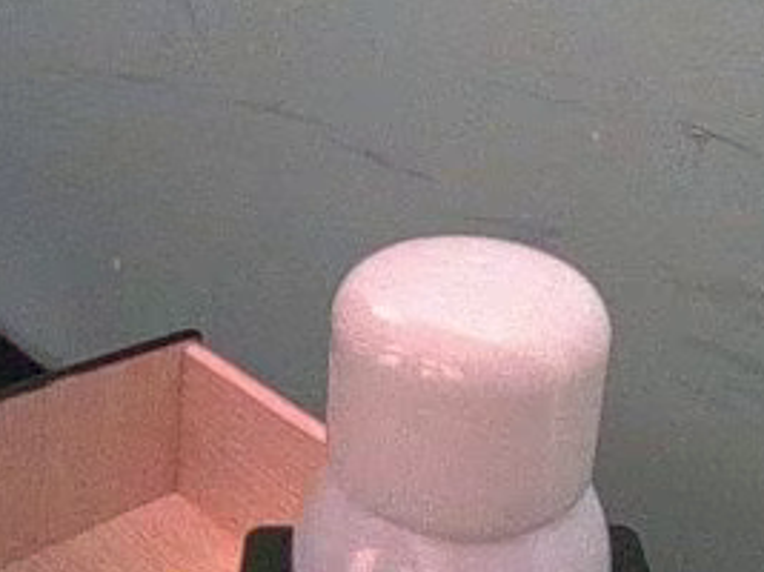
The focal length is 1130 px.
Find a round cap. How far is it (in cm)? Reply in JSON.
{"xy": [467, 358], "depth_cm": 12.1}
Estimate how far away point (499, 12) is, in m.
0.358
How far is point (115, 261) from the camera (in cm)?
54.4
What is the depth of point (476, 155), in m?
0.377
